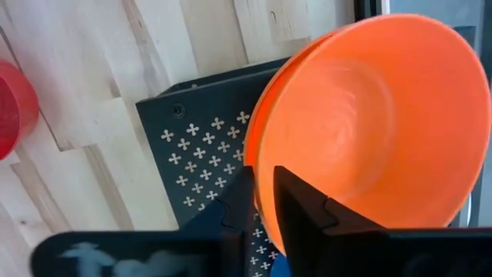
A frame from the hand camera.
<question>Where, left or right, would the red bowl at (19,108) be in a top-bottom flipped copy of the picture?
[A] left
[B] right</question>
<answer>[A] left</answer>
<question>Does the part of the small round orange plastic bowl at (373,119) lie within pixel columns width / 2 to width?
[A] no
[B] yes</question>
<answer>[B] yes</answer>
